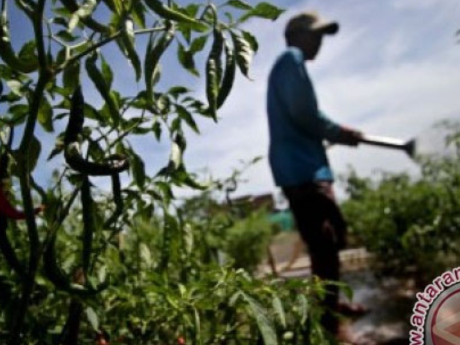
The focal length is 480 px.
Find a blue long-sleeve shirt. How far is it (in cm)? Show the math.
Location: (296, 123)
Endpoints: (286, 48), (304, 182)
Span in the image = sqrt((304 - 286)^2 + (182 - 48)^2) = 135 px
Real span: about 63.7 cm
Depth = focal length * real span / span in the image = 480 * 63.7 / 135 = 226.5 cm
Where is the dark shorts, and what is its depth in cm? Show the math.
Location: (319, 233)
Endpoints: (309, 183), (336, 328)
Span in the image = sqrt((336 - 309)^2 + (328 - 183)^2) = 147 px
Real span: about 67.8 cm
Depth = focal length * real span / span in the image = 480 * 67.8 / 147 = 221.4 cm
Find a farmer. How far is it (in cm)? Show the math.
Location: (308, 156)
Endpoints: (291, 20), (335, 334)
Span in the image = sqrt((335 - 291)^2 + (334 - 20)^2) = 317 px
Real span: about 148.9 cm
Depth = focal length * real span / span in the image = 480 * 148.9 / 317 = 225.5 cm
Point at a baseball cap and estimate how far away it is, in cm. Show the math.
Location: (312, 23)
Endpoints: (287, 23), (339, 25)
Span in the image = sqrt((339 - 287)^2 + (25 - 23)^2) = 52 px
Real span: about 27.7 cm
Depth = focal length * real span / span in the image = 480 * 27.7 / 52 = 255.7 cm
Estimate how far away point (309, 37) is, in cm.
257.5
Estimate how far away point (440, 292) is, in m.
1.165
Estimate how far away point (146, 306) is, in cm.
107.4
